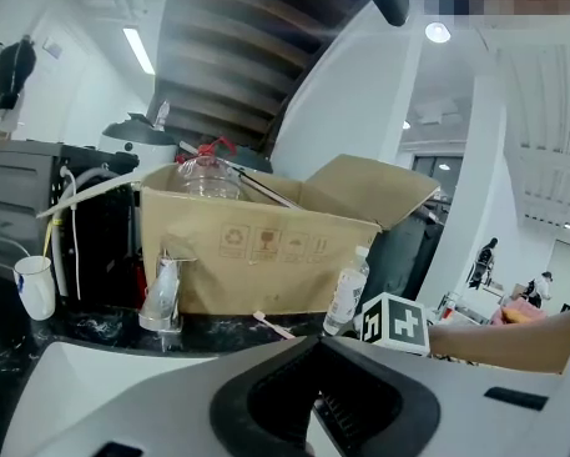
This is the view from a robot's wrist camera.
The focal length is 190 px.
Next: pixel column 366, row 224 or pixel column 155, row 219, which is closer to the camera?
Pixel column 155, row 219.
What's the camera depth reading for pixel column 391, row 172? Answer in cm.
58.9 cm.
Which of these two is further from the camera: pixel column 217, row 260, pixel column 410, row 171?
Pixel column 410, row 171.
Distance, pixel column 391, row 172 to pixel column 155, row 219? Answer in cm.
68.4 cm.
